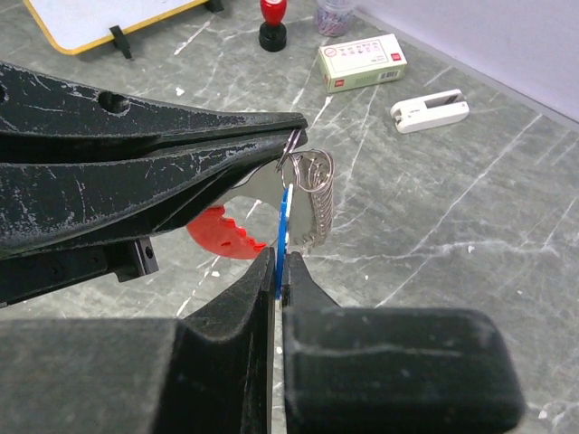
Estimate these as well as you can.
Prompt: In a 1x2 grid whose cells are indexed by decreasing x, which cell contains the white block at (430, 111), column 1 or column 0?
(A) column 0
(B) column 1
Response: (A) column 0

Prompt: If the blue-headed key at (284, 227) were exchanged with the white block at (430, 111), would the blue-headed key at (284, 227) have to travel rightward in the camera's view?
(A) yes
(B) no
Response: (A) yes

